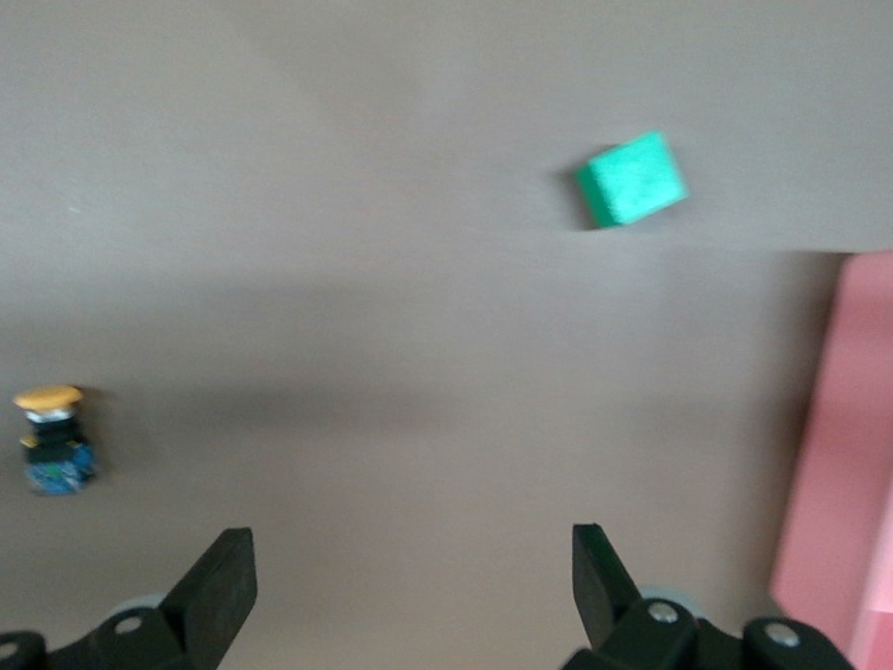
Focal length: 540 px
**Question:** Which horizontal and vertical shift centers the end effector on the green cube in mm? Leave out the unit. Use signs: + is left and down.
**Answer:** [-135, -140]

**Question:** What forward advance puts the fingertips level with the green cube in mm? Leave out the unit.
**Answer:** 209

